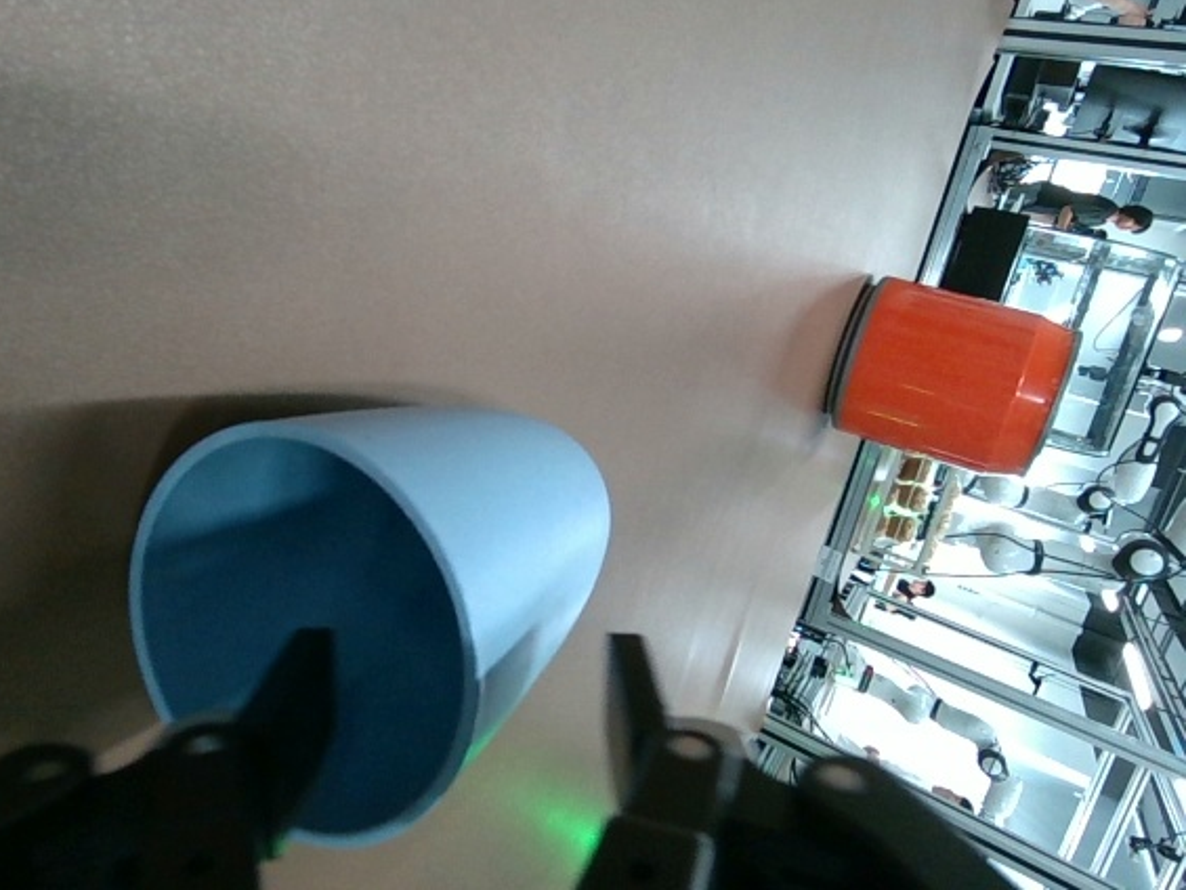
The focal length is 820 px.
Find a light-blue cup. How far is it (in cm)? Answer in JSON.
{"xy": [437, 534], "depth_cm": 13.7}
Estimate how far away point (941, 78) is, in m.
0.902
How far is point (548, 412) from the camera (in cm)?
30.2
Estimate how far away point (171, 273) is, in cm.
14.7
